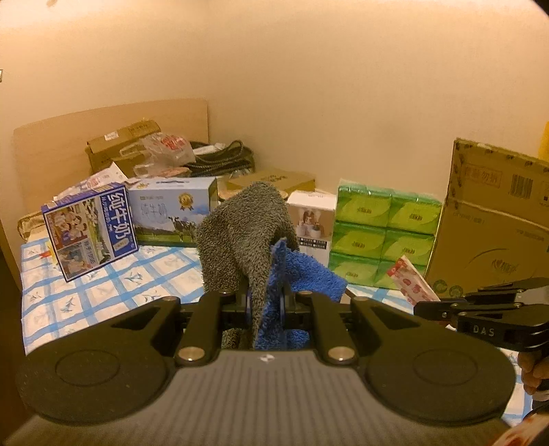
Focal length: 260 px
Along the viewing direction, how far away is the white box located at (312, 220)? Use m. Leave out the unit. 0.651
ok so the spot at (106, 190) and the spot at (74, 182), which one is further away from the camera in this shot spot at (74, 182)
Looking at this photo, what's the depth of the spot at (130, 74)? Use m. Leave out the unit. 1.220
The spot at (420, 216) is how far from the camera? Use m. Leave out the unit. 0.521
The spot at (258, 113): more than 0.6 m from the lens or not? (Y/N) Y
